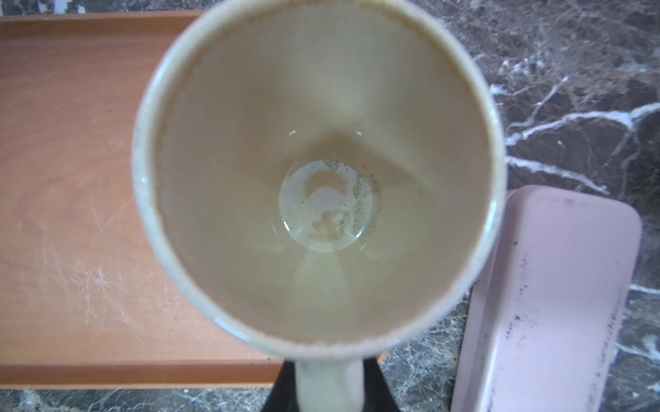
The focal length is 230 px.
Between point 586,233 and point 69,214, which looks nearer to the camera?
point 586,233

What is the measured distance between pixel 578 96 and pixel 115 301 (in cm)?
34.1

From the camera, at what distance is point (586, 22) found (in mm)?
152

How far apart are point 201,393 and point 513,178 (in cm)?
26.2

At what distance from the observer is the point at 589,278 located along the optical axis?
0.425 ft

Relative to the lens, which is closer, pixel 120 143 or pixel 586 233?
pixel 586 233

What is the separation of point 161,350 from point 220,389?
4.9 cm

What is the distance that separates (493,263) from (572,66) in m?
0.135

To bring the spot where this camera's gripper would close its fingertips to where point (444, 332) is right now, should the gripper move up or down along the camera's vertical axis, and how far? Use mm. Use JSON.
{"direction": "down", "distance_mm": 32}

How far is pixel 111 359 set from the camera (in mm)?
163

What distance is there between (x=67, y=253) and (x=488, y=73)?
0.308m

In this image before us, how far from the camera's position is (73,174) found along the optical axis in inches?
6.17

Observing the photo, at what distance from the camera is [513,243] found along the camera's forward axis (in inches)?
5.22

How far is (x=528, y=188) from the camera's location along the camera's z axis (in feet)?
0.448

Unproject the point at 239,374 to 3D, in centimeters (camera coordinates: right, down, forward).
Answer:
(-6.0, 10.7, 15.8)

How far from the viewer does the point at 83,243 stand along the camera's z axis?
159mm

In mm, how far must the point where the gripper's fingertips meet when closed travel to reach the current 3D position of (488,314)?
108

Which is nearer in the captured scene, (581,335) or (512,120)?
(581,335)

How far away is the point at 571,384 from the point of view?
0.132 m

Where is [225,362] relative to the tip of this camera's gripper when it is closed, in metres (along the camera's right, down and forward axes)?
(-0.071, 0.052, 0.067)

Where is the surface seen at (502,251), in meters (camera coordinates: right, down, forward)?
(0.104, 0.025, 0.137)

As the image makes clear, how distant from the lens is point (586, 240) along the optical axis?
12.9 centimetres

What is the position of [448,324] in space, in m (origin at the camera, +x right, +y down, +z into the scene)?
(0.084, 0.077, 0.162)

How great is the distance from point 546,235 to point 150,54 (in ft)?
0.864

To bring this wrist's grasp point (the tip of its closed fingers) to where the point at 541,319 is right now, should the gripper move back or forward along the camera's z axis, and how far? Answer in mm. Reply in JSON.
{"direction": "forward", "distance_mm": 37}
